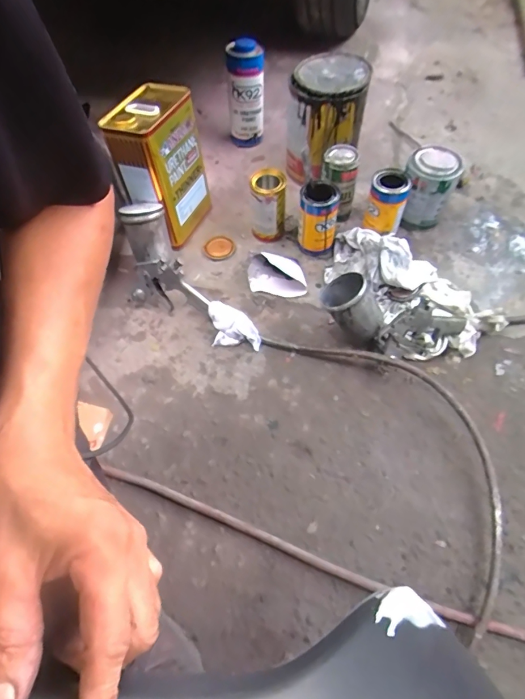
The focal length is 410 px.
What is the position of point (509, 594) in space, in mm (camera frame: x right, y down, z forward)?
(334, 331, 559)

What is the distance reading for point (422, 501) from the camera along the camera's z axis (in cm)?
61.8

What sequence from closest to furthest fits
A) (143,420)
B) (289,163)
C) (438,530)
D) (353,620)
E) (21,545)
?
1. (21,545)
2. (353,620)
3. (438,530)
4. (143,420)
5. (289,163)

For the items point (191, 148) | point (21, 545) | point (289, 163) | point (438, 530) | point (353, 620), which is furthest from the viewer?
point (289, 163)

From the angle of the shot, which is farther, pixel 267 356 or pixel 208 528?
pixel 267 356

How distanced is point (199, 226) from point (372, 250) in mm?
370

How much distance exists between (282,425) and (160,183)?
489 mm

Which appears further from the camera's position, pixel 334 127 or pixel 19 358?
pixel 334 127

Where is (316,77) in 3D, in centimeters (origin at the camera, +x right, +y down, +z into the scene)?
(10.7, -54.4, 82.7)

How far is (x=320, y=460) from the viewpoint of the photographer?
658 mm

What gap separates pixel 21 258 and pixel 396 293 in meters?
0.62

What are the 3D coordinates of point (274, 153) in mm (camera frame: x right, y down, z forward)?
(31, -501, 1059)

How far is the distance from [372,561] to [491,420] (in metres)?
0.30

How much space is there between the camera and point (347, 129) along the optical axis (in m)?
0.83

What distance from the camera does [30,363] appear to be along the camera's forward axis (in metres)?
0.26

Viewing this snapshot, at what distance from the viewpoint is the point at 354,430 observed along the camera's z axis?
2.213ft

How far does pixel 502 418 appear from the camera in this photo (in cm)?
67.0

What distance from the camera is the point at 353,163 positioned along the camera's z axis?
30.59 inches

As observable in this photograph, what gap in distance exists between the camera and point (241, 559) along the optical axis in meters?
0.59

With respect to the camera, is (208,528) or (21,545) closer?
(21,545)

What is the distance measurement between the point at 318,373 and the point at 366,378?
0.08 m

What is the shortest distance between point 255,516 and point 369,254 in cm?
49.8

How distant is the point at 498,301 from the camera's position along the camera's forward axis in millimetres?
770
